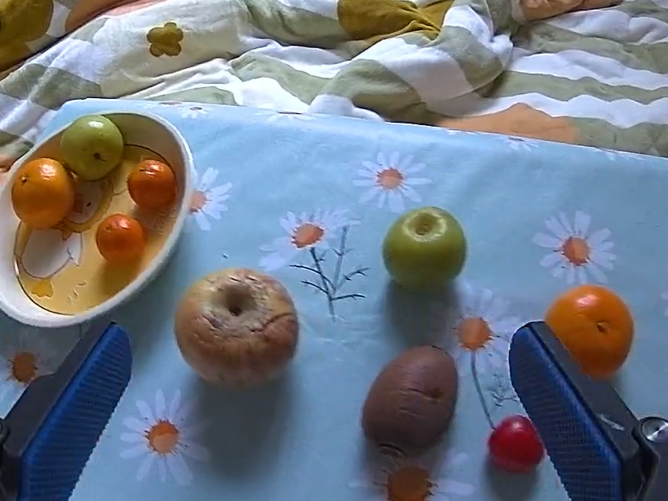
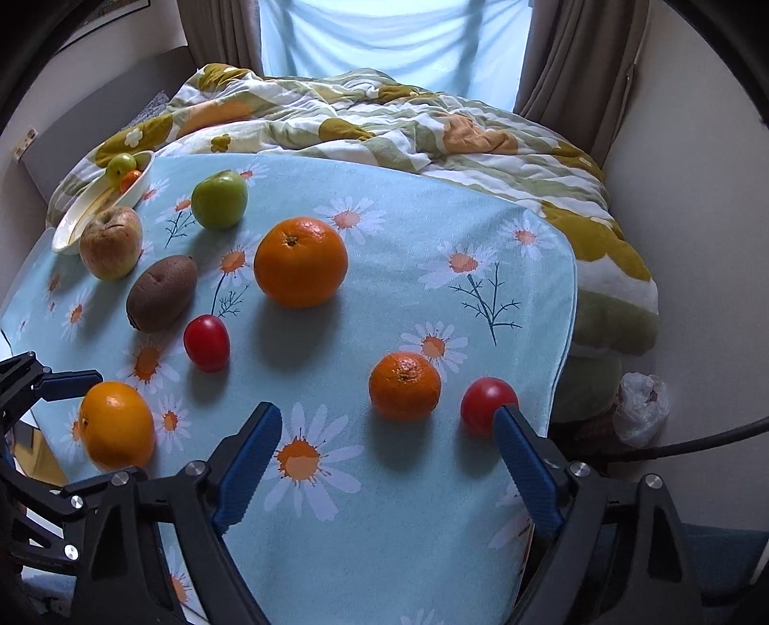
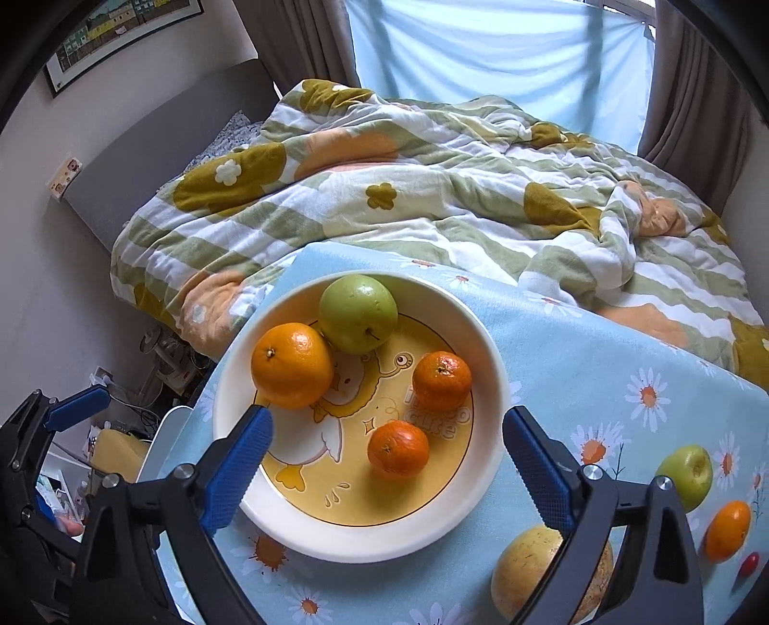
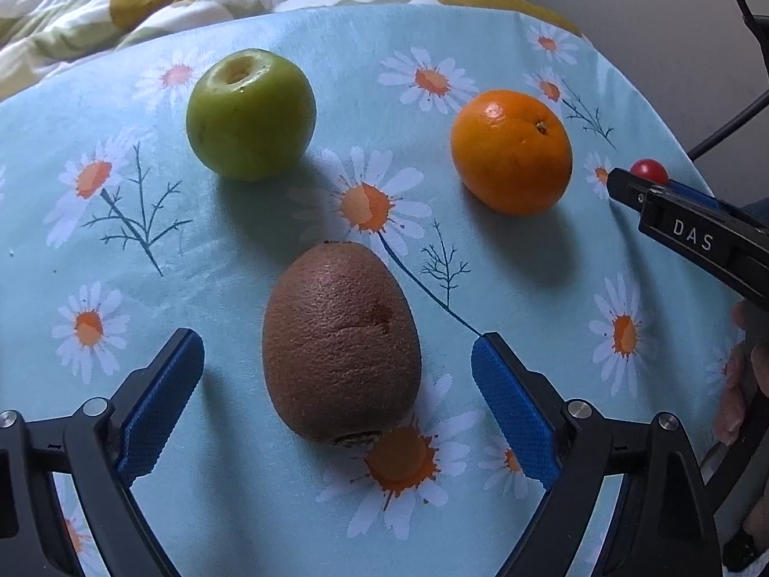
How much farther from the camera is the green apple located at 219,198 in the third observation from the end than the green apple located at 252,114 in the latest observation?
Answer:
0.074 metres
